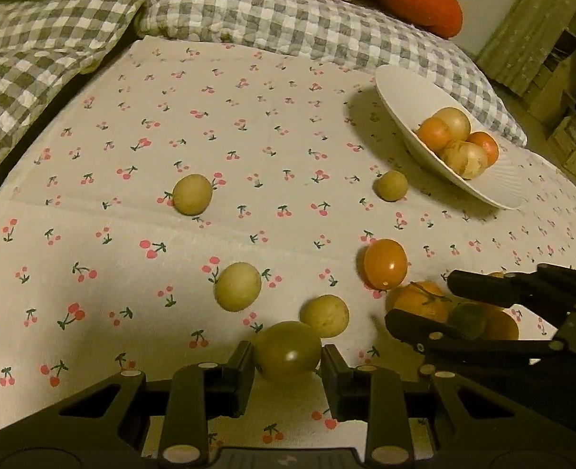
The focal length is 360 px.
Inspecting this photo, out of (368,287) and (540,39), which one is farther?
(540,39)

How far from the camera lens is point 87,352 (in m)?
0.166

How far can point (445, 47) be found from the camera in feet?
1.610

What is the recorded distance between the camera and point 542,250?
344 millimetres

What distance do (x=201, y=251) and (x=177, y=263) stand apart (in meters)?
0.018

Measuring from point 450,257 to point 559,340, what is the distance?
0.164 metres

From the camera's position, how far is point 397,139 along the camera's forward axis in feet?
1.228

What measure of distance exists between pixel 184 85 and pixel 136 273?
0.742 ft

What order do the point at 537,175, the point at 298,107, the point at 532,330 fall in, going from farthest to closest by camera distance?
the point at 537,175, the point at 298,107, the point at 532,330

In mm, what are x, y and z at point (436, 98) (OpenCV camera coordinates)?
(188, -179, 404)

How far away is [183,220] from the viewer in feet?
0.775

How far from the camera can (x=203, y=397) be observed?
8.1 centimetres

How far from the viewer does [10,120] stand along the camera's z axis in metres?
0.216

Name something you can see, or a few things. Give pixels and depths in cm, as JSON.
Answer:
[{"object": "orange", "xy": [419, 301], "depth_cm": 21.1}, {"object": "green fruit", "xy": [468, 320], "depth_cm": 19.3}, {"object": "green tomato", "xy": [288, 351], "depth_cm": 14.2}]

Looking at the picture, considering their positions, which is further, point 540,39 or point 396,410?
point 540,39

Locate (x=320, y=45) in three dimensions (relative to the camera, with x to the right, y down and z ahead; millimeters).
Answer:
(43, -253, 424)

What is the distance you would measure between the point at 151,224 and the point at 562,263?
453mm

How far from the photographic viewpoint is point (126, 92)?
0.313m
